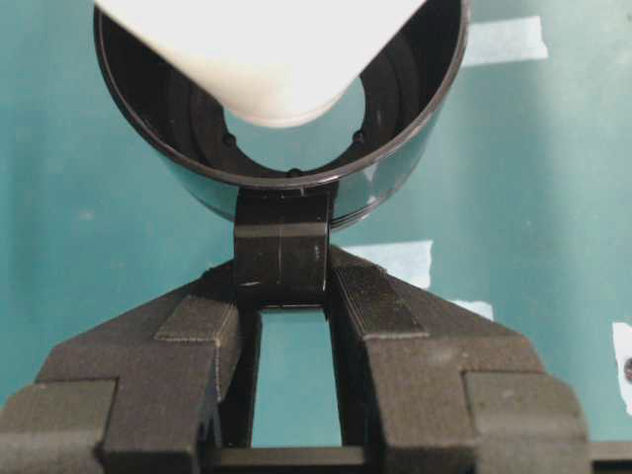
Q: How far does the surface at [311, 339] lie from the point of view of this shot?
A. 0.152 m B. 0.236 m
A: B
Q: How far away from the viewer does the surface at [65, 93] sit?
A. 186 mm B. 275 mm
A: B
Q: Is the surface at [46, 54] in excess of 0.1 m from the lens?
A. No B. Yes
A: B
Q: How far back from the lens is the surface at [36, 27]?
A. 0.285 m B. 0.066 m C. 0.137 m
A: A
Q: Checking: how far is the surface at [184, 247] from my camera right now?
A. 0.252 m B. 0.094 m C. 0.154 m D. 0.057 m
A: A
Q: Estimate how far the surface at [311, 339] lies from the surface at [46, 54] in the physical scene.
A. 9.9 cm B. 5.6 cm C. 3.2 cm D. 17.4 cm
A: D
